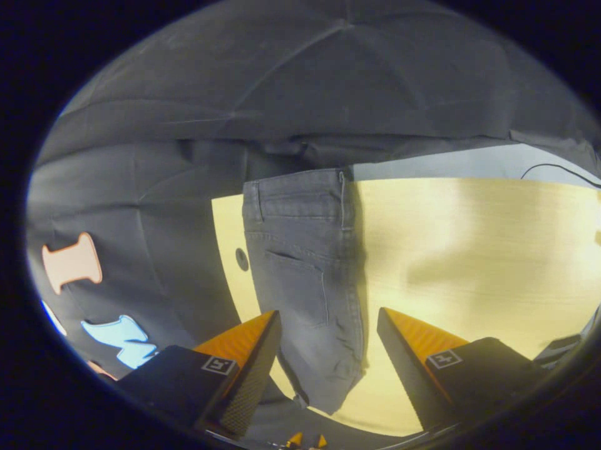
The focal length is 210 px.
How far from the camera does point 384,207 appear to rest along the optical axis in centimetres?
15.4

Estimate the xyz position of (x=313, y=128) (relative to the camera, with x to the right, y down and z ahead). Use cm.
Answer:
(2.4, -27.0, 44.1)

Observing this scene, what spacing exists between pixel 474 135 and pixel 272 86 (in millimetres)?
608

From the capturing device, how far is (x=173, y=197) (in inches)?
17.70

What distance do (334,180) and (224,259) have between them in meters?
0.387

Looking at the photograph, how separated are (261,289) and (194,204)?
344 mm

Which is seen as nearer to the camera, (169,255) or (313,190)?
(313,190)

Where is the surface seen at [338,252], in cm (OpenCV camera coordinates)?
(3.2, 2.7, 16.9)

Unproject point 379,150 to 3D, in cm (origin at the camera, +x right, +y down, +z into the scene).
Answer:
(28.7, -32.1, 66.7)

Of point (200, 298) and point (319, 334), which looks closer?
point (319, 334)

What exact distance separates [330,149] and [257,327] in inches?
28.76

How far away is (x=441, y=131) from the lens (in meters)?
0.418

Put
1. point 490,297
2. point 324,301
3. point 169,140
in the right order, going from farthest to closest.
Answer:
1. point 169,140
2. point 324,301
3. point 490,297

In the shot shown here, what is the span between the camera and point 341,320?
0.188 meters

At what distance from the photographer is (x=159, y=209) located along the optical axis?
0.430 meters

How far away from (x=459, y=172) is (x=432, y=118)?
1.057 feet

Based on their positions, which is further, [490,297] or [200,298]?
[200,298]

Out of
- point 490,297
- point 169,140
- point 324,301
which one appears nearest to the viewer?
point 490,297

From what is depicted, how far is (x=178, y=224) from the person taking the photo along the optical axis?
46.5 cm

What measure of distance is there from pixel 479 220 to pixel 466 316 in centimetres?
9.7

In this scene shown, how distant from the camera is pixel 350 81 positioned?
0.260 meters

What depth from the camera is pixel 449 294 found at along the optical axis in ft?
0.401

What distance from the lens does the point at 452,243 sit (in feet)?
0.385
